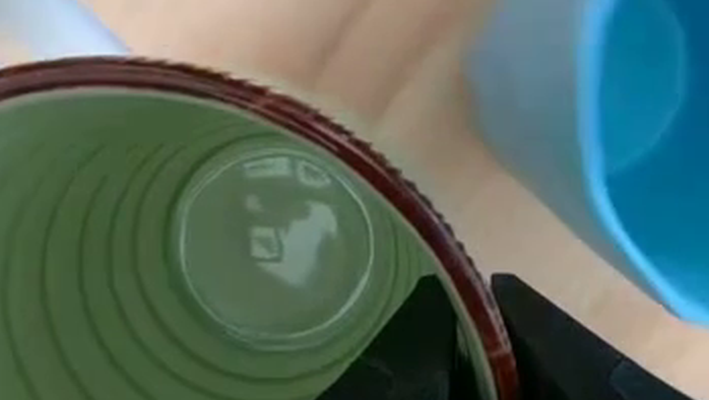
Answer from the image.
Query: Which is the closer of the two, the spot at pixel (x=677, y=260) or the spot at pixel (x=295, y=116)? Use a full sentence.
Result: Comparing the spot at pixel (x=677, y=260) and the spot at pixel (x=295, y=116), the smaller distance from the camera belongs to the spot at pixel (x=295, y=116).
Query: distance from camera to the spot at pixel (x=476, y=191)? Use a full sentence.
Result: The spot at pixel (x=476, y=191) appears at a camera distance of 20.0 cm.
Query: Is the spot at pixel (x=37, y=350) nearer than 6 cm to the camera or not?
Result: no
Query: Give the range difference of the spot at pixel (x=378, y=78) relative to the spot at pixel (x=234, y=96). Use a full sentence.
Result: The spot at pixel (x=378, y=78) is more remote from the camera than the spot at pixel (x=234, y=96) by 16.3 cm.
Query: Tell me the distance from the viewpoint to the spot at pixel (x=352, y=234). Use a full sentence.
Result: Along the camera's viewing axis, the spot at pixel (x=352, y=234) is 16.6 cm out.
